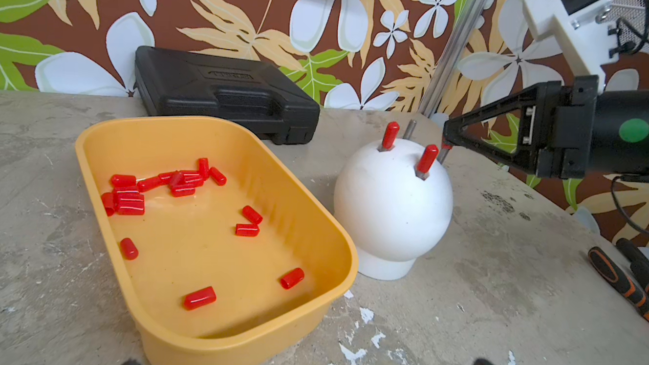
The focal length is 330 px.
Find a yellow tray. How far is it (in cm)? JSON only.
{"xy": [206, 344], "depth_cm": 16.8}
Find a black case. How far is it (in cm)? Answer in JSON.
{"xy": [187, 83], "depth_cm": 42.1}
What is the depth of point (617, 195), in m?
0.608
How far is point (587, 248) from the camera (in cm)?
52.4
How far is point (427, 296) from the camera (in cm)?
33.6
